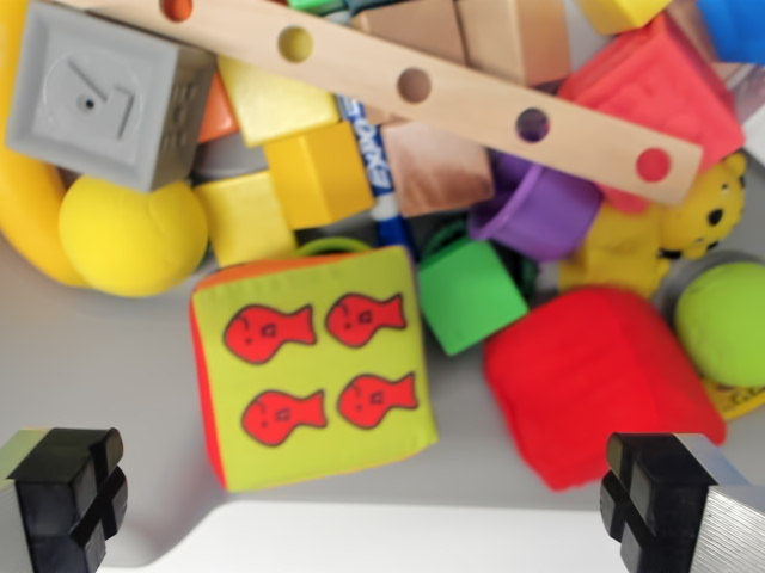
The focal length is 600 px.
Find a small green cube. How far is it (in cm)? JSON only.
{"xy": [471, 299], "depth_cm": 28.9}
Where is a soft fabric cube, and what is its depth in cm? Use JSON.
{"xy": [308, 343], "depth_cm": 20.9}
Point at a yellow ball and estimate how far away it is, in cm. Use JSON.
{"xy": [134, 244], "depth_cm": 25.3}
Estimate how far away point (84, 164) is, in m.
0.228
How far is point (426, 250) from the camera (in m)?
0.307
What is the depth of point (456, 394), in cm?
30.2
